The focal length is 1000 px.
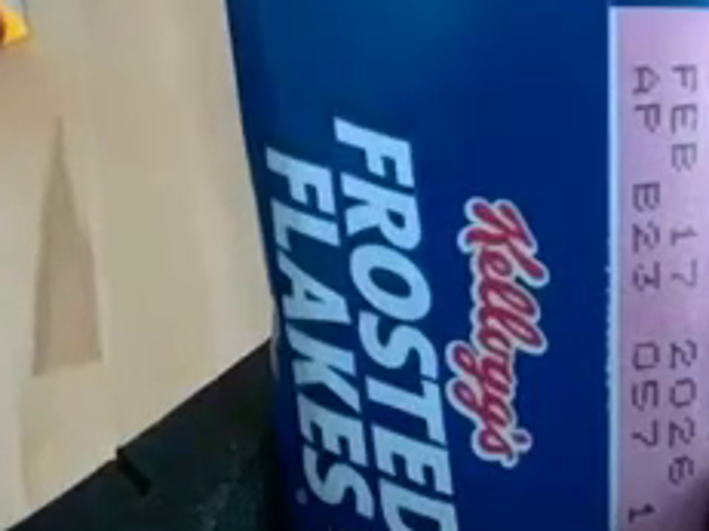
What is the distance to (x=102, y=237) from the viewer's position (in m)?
0.438

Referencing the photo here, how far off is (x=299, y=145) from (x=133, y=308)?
0.362 m

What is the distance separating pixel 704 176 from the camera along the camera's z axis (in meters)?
0.072

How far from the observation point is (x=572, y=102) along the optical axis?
7.1 centimetres

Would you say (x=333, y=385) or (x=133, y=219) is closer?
(x=333, y=385)

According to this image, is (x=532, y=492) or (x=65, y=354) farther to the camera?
(x=65, y=354)

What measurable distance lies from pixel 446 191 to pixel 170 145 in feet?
1.261

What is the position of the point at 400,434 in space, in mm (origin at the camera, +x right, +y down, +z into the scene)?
(4, 13, 78)

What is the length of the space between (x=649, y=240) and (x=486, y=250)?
0.012m

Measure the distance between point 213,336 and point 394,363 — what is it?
0.343 metres

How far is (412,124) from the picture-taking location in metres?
0.073

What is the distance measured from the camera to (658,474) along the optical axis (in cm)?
7.7

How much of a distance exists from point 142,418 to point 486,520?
1.140ft

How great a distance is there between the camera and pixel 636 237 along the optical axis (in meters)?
0.072

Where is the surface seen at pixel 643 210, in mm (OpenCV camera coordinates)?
(21, -4, 72)

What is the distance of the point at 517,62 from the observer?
2.79 inches

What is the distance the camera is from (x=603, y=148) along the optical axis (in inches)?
2.79

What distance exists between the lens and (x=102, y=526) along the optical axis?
0.217ft

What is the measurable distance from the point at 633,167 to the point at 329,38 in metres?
0.024

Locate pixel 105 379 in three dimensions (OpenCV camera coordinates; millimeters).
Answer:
(-102, 46, 418)
